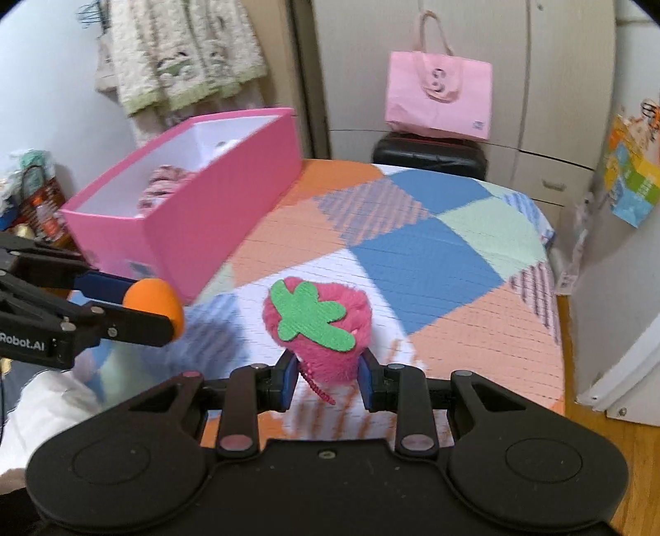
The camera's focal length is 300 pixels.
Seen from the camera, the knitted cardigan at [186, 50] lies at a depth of 68.7 centimetres.
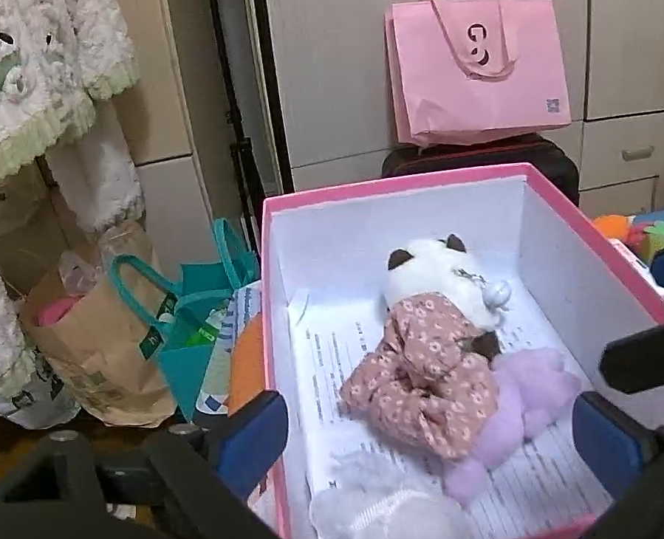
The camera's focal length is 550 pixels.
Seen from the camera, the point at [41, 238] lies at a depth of 116.9 centimetres.
